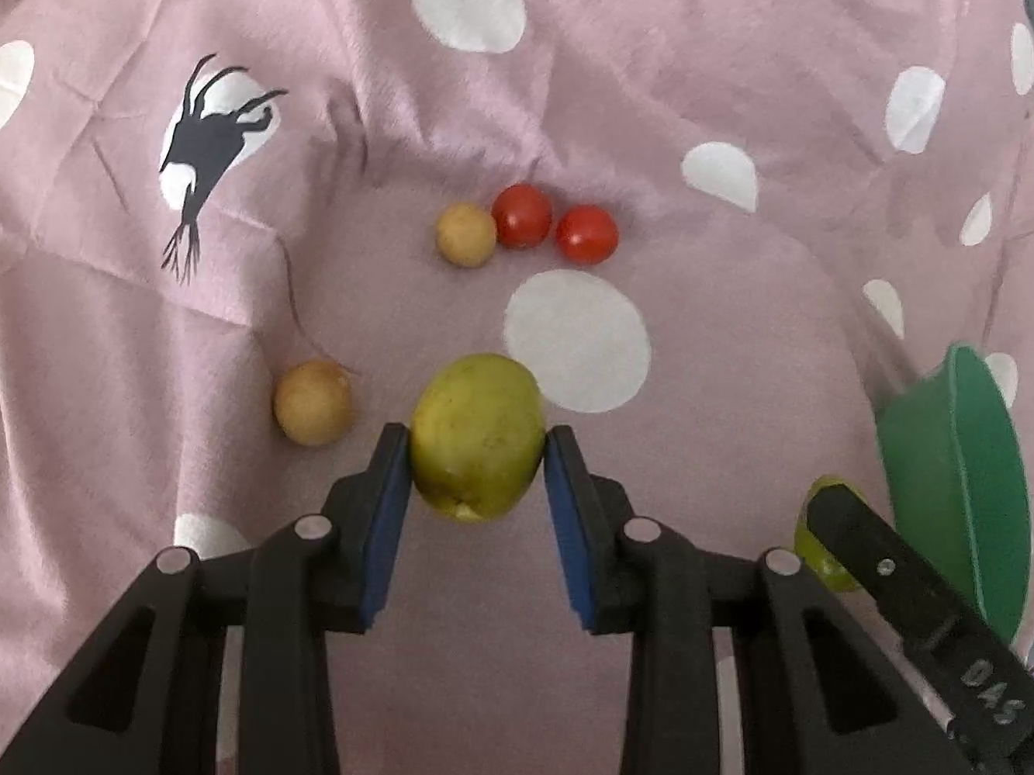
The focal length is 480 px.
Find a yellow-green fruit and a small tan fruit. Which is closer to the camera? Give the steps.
Yellow-green fruit: at (477, 435), depth ≈ 10.5 cm
Small tan fruit: at (465, 233), depth ≈ 18.8 cm
Comparison: 10.5 < 18.8
Closer: yellow-green fruit
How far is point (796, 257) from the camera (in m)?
0.24
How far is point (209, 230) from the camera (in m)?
0.14
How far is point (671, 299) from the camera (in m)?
0.23
